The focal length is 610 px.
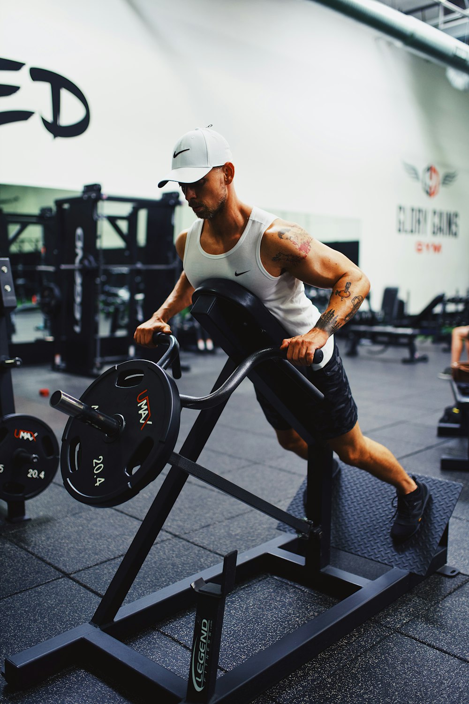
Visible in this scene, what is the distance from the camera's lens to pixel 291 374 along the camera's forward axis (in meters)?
1.70

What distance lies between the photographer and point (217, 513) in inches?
106

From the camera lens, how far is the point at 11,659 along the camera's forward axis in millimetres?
1529

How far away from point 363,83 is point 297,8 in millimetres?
1688

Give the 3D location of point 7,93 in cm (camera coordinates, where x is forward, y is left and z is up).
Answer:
(579, 214, 243)

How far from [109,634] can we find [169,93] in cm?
665

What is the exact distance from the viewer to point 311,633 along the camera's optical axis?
164 cm

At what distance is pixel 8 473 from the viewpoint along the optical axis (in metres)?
2.40

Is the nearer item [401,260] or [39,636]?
[39,636]

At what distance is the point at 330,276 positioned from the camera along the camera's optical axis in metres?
1.72

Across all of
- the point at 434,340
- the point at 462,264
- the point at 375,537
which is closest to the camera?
the point at 375,537

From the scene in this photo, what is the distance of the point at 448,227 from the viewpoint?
465 inches

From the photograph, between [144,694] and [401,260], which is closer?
[144,694]

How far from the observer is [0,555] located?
2.23 meters

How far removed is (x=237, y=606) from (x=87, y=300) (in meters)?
4.27

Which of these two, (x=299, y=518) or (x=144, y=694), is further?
(x=299, y=518)

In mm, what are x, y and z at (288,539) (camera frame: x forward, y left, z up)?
(2281, -200, -694)

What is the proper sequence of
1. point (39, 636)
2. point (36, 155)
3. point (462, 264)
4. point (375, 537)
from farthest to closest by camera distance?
point (462, 264) → point (36, 155) → point (375, 537) → point (39, 636)

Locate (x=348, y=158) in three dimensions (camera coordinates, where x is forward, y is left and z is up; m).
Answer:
(9.47, -1.76, 2.98)

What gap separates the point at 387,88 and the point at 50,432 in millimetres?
9360

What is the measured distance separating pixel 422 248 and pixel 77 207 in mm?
7283

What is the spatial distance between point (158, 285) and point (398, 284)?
5.84 metres

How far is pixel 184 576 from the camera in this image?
210 centimetres
